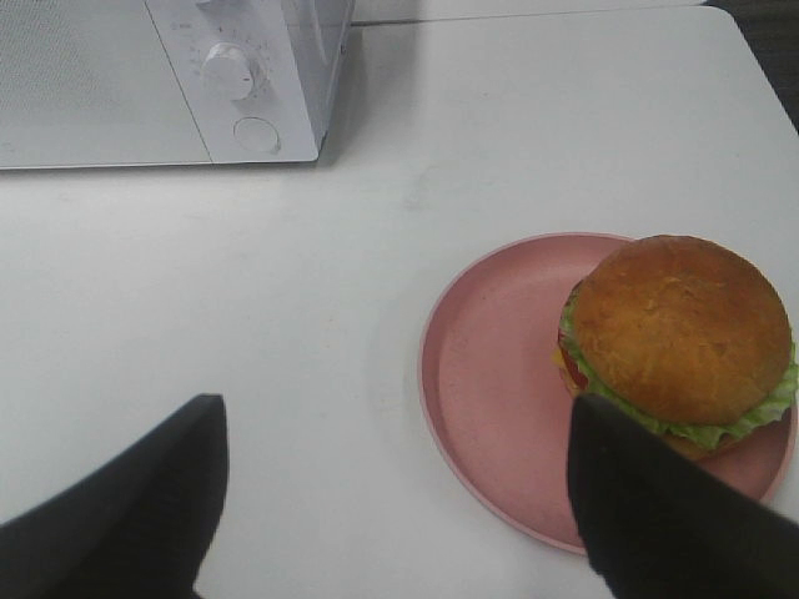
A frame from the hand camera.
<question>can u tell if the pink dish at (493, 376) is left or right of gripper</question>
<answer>right</answer>
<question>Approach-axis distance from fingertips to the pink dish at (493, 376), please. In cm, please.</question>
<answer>23.6 centimetres</answer>
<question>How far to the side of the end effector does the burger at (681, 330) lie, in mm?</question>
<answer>right: 135 millimetres</answer>
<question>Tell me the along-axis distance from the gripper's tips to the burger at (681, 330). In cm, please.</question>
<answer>16.1 centimetres</answer>
